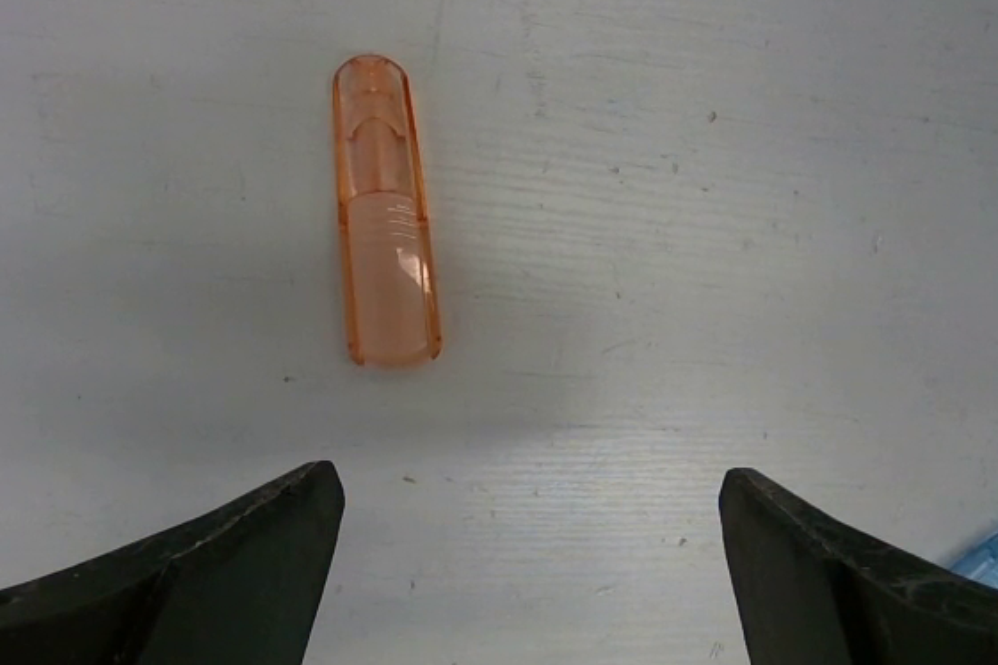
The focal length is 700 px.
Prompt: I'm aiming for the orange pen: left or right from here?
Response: left

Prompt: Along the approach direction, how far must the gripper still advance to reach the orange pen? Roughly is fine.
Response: about 8 cm

